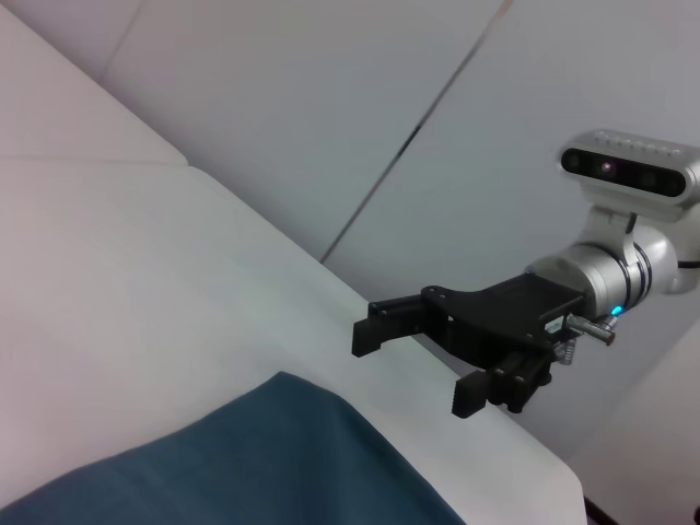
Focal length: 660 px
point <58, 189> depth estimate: 55.4 cm
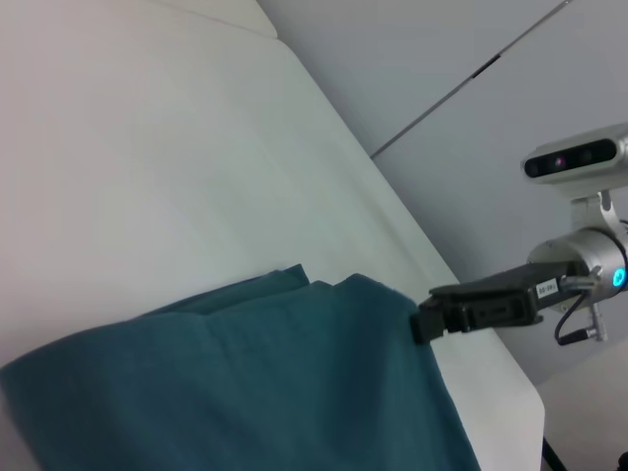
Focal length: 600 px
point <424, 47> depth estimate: 80.4 cm
